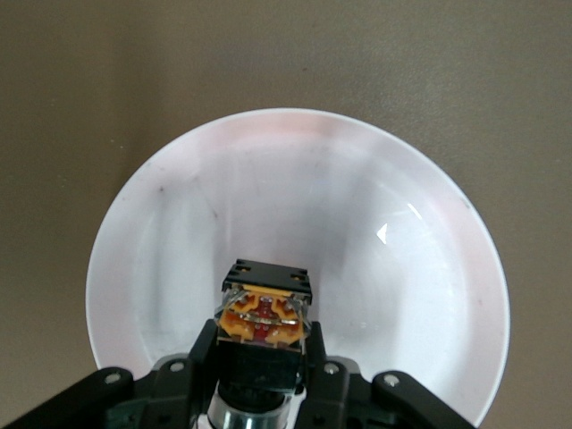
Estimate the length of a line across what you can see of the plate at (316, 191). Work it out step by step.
Actual span ≈ 17.3 cm
Opposite edges: (101, 226), (505, 283)
Span in the image = √((505 − 101)² + (283 − 226)²) = 408 px
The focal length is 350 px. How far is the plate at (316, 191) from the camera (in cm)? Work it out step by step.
Distance = focal length × actual span / span in the image = 350 × 17.3 / 408 = 14.8 cm
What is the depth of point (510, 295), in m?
0.158
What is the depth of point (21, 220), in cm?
18.1
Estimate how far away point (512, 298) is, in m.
0.158
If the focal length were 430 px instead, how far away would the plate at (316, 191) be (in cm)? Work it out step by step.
Distance = focal length × actual span / span in the image = 430 × 17.3 / 408 = 18.2 cm
